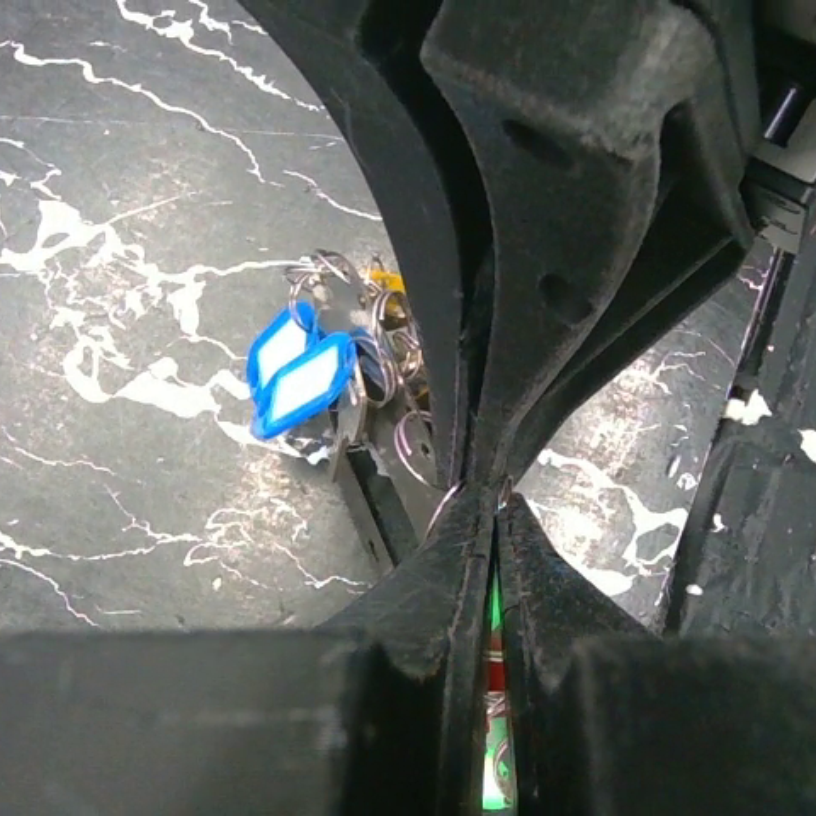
**Question:** Hey, how wide's the blue tag @ x=305, y=386? No need to be exact.
**Answer:** 0.02 m

**Question:** Estimate the camera's range to the blue tag @ x=305, y=386.
A: 0.67 m
B: 0.38 m
C: 0.22 m
**Answer:** C

